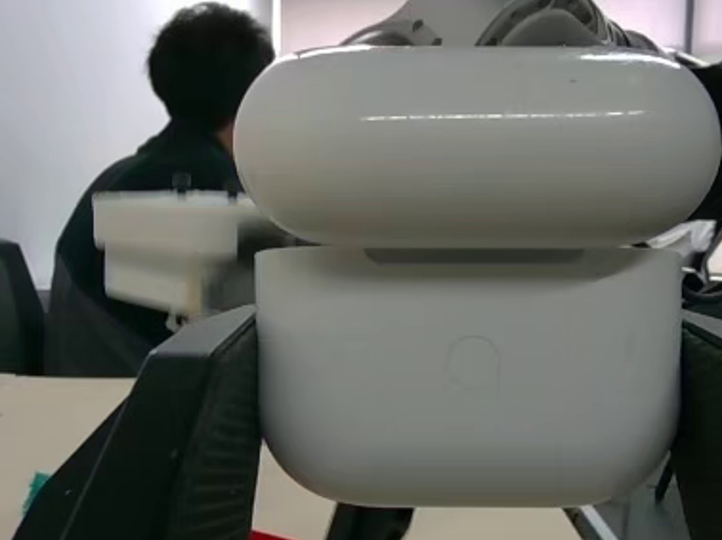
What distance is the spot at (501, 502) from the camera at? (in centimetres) It's roughly 8.6 cm from the lens.
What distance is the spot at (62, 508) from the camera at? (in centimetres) It's roughly 6.6 cm from the lens.
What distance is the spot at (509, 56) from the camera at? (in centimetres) It's roughly 8.1 cm from the lens.
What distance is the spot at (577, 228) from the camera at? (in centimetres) It's roughly 7.9 cm from the lens.
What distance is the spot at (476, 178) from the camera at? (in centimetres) It's roughly 7.7 cm from the lens.
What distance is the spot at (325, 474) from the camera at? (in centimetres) It's roughly 8.8 cm from the lens.
